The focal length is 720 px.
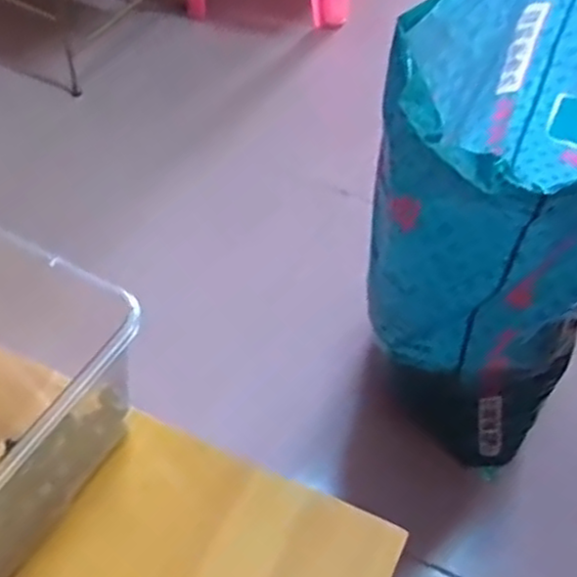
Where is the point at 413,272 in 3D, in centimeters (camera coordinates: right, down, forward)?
(13.7, -1.7, 78.9)

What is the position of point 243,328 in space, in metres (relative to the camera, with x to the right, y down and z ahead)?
(-0.075, 0.067, 1.207)

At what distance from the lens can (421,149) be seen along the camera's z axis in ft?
2.079

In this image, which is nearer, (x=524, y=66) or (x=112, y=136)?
(x=524, y=66)

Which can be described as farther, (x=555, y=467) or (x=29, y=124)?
(x=29, y=124)

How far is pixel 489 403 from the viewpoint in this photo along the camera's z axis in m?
0.986

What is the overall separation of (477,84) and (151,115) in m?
0.868

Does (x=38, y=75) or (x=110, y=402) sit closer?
(x=110, y=402)

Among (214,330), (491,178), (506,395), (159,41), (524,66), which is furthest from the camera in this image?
(159,41)

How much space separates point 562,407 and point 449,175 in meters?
0.903

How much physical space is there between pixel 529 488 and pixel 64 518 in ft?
3.389

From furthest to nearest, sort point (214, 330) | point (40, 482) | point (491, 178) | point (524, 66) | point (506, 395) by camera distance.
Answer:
point (214, 330) → point (506, 395) → point (524, 66) → point (491, 178) → point (40, 482)

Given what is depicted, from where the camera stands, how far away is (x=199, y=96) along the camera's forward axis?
147.8cm

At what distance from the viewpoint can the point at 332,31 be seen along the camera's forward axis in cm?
173.0

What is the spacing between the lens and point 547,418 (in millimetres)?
1376

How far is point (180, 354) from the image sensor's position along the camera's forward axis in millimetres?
1254

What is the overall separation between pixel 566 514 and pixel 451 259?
781 millimetres

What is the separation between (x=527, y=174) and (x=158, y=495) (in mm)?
685

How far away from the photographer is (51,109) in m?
1.555

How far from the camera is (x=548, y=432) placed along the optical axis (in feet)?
4.492

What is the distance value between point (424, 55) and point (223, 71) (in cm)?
83.9

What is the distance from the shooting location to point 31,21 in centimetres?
148.7

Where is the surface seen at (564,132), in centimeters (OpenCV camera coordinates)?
(35.1, -19.7, 91.0)
